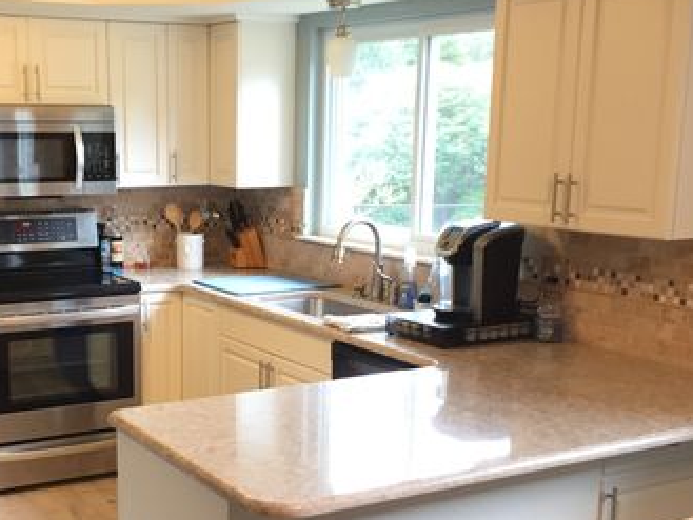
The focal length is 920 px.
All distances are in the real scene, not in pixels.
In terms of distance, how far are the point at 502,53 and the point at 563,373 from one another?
3.24 ft

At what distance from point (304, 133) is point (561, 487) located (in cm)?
252

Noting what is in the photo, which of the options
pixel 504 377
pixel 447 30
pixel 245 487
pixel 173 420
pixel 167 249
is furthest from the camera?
pixel 167 249

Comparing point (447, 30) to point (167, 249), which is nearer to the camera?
point (447, 30)

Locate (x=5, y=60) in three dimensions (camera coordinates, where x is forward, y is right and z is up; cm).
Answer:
(390, -150, 88)

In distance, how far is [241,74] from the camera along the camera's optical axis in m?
4.23

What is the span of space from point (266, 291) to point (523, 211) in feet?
4.61

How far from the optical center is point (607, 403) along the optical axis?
2.44 m

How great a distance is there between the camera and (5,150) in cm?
387

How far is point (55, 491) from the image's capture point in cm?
389

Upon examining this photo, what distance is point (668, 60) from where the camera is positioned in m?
2.47

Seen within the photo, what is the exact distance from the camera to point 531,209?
2.85 m

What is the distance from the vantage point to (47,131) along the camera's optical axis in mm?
3984

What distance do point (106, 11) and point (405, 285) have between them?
1808mm

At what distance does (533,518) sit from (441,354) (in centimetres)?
73

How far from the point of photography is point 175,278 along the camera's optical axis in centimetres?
432

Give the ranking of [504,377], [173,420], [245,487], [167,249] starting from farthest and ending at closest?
[167,249] > [504,377] > [173,420] > [245,487]

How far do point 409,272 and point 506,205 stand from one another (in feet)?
2.64

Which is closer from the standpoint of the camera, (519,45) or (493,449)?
(493,449)

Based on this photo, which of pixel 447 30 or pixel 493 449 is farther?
pixel 447 30

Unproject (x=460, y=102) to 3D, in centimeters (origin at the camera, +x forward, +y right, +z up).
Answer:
(368, 44, 62)

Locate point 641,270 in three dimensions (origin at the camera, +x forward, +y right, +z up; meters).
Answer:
(2.91, 0.89, -0.03)

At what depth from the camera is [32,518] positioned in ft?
11.8
